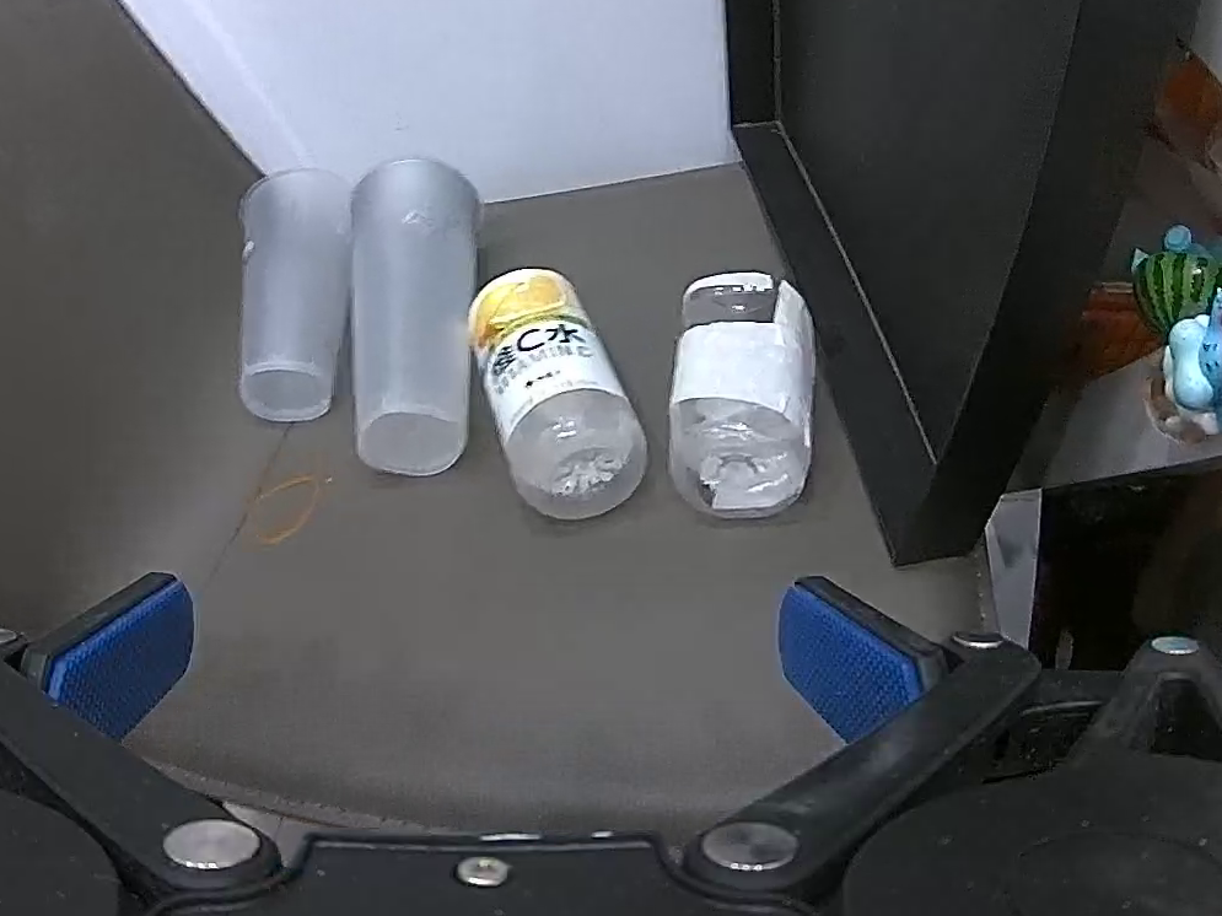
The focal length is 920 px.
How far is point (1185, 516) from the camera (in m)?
0.421
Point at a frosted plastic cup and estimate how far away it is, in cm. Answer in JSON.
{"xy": [413, 206], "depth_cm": 49.2}
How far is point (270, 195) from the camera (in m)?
0.550
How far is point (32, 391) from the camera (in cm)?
40.5
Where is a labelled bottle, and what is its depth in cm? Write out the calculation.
Location: (570, 434)
Edges: (493, 413), (614, 373)
Size in pixels = √((614 − 493)² + (413 − 373)²) = 127 px
True size ≈ 5.4 cm
Distance = focal length × true size ÷ size in pixels = 920 × 5.4 ÷ 127 = 39.1 cm
